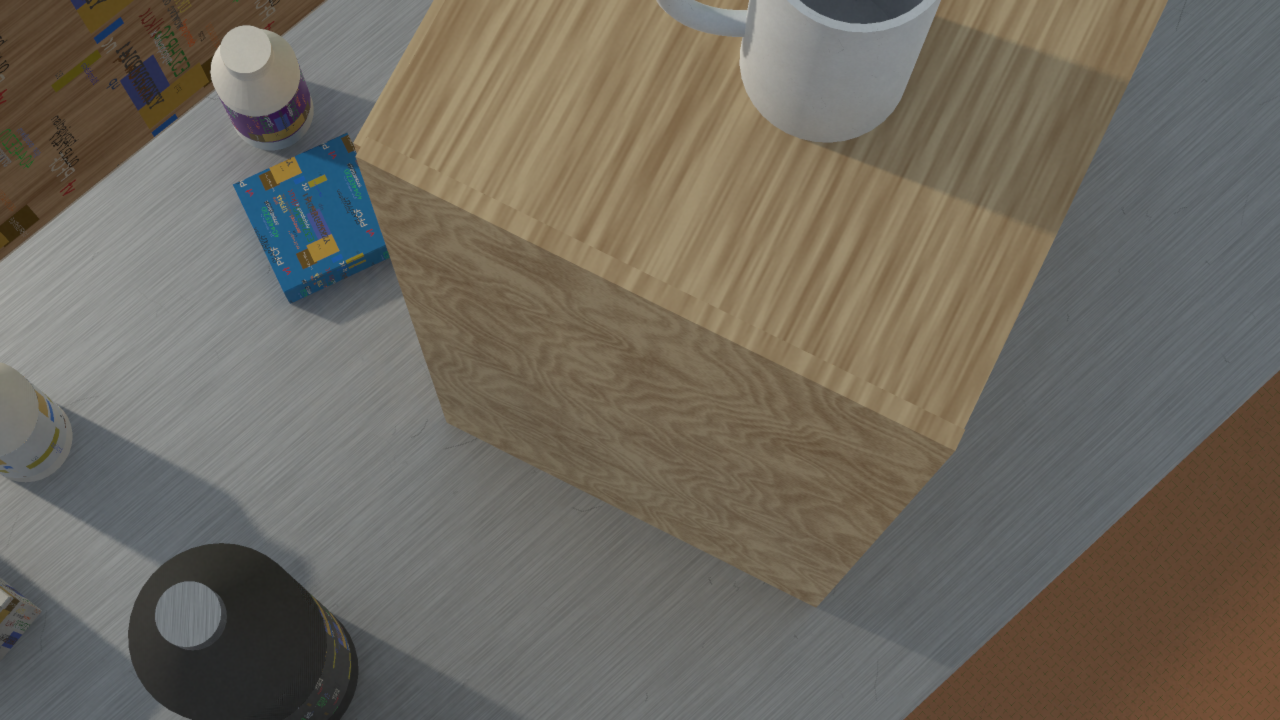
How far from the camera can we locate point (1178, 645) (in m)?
2.22

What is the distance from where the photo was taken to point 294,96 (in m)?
1.29

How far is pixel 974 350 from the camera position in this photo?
80.0 centimetres

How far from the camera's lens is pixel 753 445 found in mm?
948

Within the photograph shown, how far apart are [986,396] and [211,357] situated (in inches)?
18.95

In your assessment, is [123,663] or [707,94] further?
[123,663]

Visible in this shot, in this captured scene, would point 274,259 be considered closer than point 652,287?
No

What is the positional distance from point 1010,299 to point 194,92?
1.54 metres

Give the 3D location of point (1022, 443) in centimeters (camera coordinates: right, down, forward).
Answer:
(23.7, 5.2, 131.3)

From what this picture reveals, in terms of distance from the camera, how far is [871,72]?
2.451 ft

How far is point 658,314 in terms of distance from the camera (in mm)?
813

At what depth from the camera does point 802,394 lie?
2.695ft

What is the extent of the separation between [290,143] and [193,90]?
890 millimetres

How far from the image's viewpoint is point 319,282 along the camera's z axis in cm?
131.1

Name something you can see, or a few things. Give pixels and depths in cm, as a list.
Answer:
- box (314, 218): 130.8 cm

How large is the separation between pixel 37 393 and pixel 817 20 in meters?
0.68

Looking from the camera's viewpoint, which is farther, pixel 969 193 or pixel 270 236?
pixel 270 236

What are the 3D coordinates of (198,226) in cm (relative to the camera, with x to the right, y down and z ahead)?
(-27.7, -8.4, 133.4)
